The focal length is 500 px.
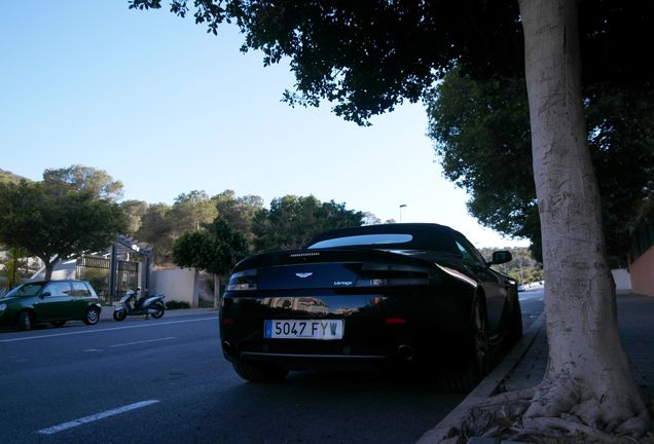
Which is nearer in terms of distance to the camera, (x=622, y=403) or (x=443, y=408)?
(x=622, y=403)

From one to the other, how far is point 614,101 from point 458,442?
1208 centimetres

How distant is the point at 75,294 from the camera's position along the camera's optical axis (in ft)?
50.6

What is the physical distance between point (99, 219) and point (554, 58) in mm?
23239

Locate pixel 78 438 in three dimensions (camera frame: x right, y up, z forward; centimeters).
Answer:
(-152, -132, 308)

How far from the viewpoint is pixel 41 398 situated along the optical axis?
169 inches

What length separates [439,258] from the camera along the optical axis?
4027 mm

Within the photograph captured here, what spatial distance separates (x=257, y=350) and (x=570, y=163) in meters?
2.57

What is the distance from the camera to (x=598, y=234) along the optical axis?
105 inches

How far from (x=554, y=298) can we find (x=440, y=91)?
15.1m

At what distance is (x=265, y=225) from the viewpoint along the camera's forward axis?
39406 mm

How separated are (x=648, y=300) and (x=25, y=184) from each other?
26.6m

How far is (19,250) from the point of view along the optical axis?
2206 centimetres

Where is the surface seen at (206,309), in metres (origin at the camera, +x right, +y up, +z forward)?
(-6.41, -4.66, 26.77)

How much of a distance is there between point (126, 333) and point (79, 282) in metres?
6.23

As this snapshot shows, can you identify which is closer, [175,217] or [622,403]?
[622,403]

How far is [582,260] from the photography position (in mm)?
2645

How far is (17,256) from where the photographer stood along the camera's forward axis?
2225 cm

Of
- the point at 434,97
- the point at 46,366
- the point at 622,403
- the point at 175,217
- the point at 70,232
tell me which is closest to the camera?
the point at 622,403

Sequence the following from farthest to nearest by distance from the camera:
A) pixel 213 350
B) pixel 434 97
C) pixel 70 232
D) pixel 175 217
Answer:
pixel 175 217
pixel 70 232
pixel 434 97
pixel 213 350

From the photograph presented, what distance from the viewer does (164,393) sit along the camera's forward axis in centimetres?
442

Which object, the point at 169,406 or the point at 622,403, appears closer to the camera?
the point at 622,403

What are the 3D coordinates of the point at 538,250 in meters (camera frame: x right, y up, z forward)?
(13.70, -1.83, 32.72)
